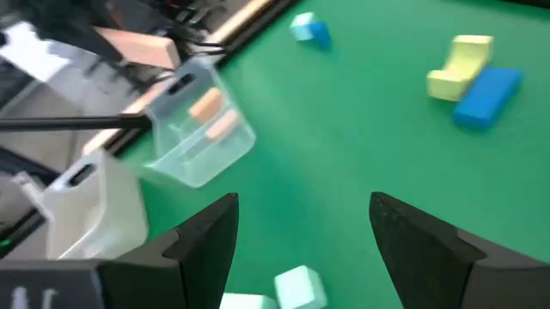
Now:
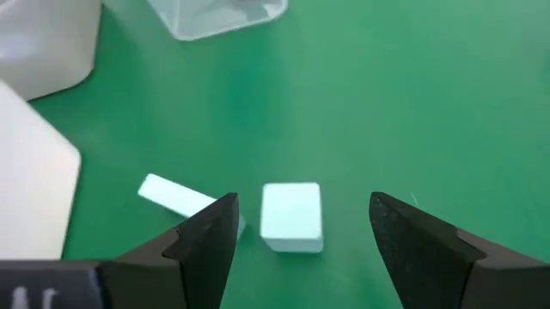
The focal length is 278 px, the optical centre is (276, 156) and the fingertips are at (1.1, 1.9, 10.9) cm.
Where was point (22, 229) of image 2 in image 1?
out of view
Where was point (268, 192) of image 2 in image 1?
[277, 281]
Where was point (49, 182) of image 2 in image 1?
out of view
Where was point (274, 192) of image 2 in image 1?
[280, 280]
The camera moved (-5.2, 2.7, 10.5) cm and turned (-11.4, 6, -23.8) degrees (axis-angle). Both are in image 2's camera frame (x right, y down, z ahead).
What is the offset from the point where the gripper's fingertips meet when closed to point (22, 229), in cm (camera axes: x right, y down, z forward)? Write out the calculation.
Same point in image 1: out of view, so can't triangulate
Estimated depth ≈ 15.7 cm
Right of the camera ≈ -14.5 cm
Down from the camera ≈ 4.2 cm
Offset = (right, down, depth) - fingertips = (-14.5, 4.2, 15.7) - (1.1, 1.9, 10.9) = (-15.6, 2.3, 4.8) cm
Between the fingers? no
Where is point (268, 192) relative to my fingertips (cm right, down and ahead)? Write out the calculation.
Same point in image 1: (277, 281)
Lens distortion: small
With the camera's turn undone = (277, 281) rotated by (11.4, -6, 23.8) degrees = (212, 207)
Parallax in x = 212 - 268 = -56 px
Pixels from centre = 212 - 276 = -64 px
Depth = (focal length × move right - pixels from centre × move ahead) / parallax = (278 × (-5.2) - (-64) × 10.5) / (-56) = (-1445.6 - (-672)) / (-56) = -773.6 / (-56) = 13.8 cm
Right of the camera = (x - centre x) × depth / focal length = (268 - 276) × 13.8 / 278 = -0.4 cm
Down from the camera = (y - centre y) × depth / focal length = (192 - 156) × 13.8 / 278 = 1.8 cm
Offset = (right, down, depth) - fingertips = (-0.4, 1.8, 13.8) - (1.1, 1.9, 10.9) = (-1.5, -0.1, 2.9) cm
Between the fingers? no
